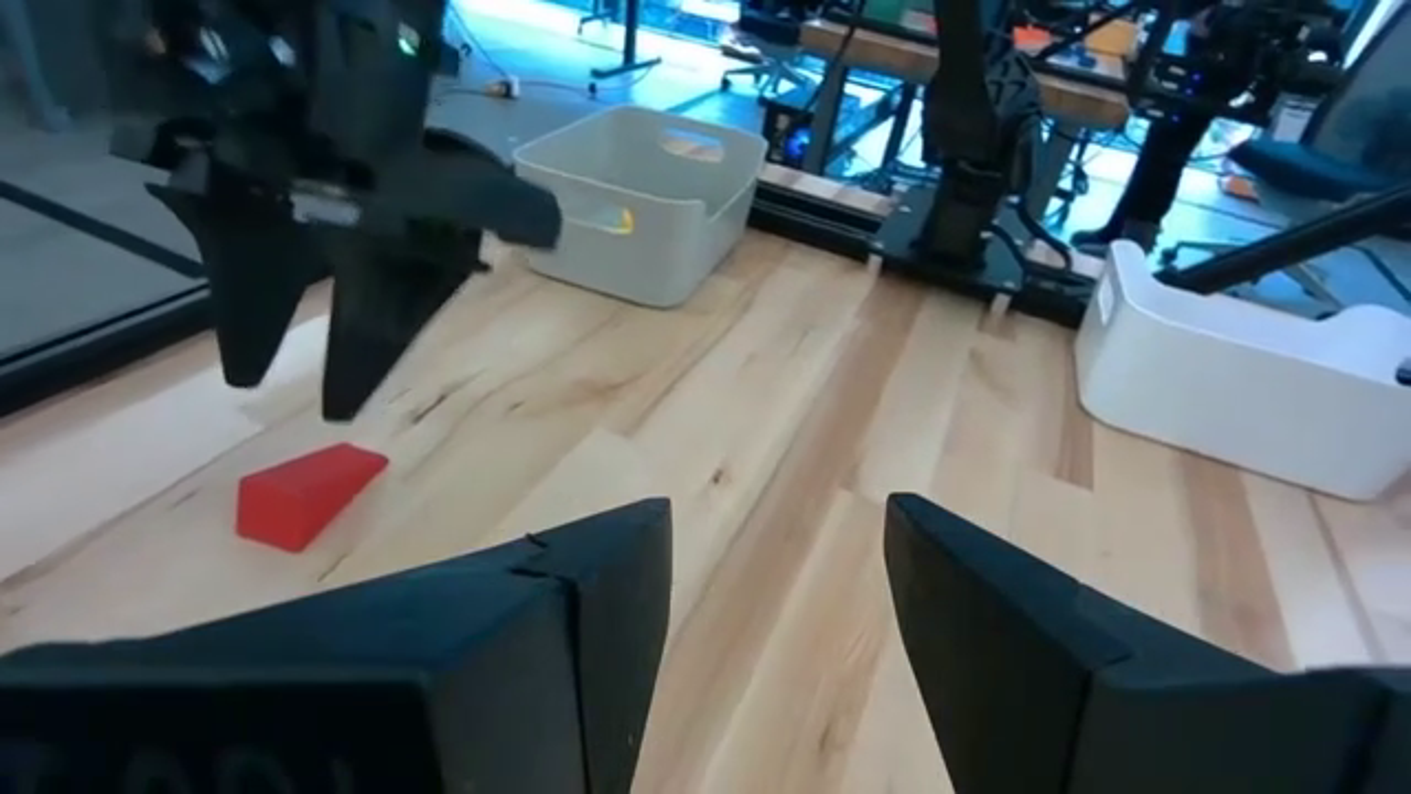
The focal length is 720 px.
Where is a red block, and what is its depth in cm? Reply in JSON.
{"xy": [296, 495], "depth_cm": 29.5}
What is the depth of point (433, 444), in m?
0.357
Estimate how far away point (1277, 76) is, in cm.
148.3
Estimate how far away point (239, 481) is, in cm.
31.7
